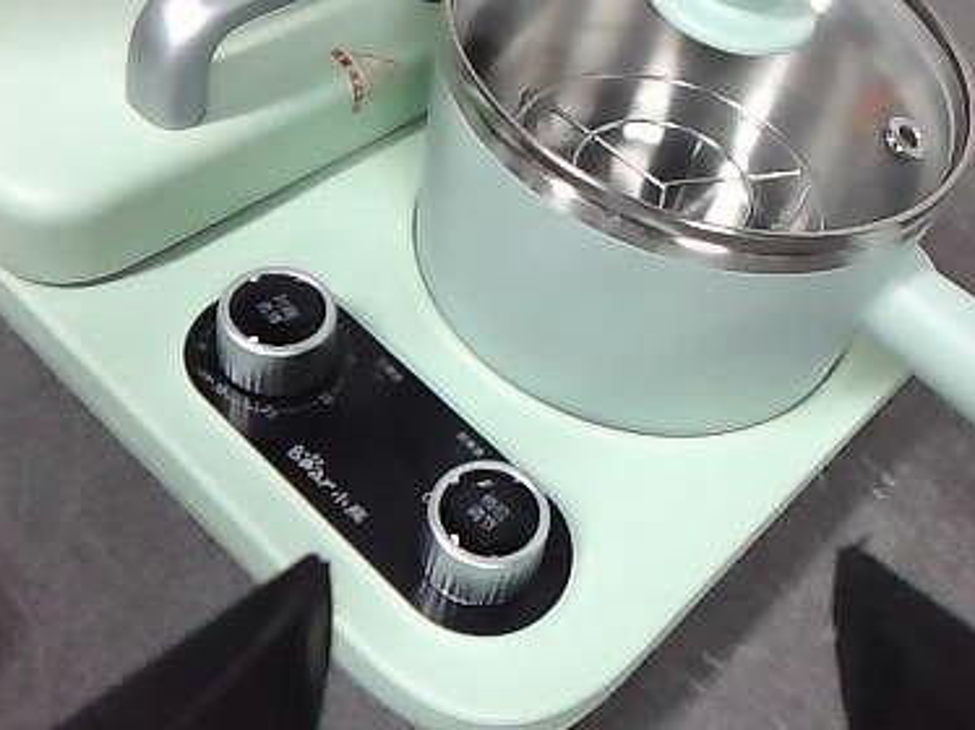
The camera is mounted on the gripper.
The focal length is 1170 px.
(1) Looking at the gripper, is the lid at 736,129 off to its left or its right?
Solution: Right.
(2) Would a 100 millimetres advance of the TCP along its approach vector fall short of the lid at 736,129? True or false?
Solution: True.
